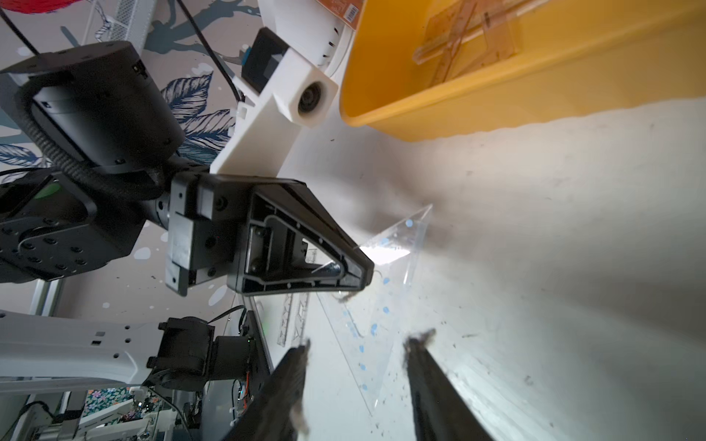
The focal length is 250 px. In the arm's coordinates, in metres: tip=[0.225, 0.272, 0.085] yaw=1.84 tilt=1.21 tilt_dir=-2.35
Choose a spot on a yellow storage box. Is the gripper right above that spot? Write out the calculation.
Yellow storage box: at (496, 102)
Spot straight below the gripper: (473, 360)
Gap right in the picture ≈ 0.060 m
Gap up in the picture ≈ 0.108 m
Picture right, in the arm's axes = (cos(yaw), sin(yaw)) = (cos(1.84), sin(1.84)) = (-0.266, 0.964)
Picture up, in the arm's axes = (-sin(yaw), cos(yaw)) = (-0.964, -0.266)
Move = gap right · picture right + gap up · picture up = 0.060 · (-0.266, 0.964) + 0.108 · (-0.964, -0.266) = (-0.120, 0.029) m
Goal = tip + move = (0.225, 0.272) + (-0.120, 0.029) = (0.105, 0.301) m
Distance to move = √((-0.120)² + 0.029²) = 0.123 m
Lined up (within 0.02 m)? 0.123 ≥ 0.02, so no
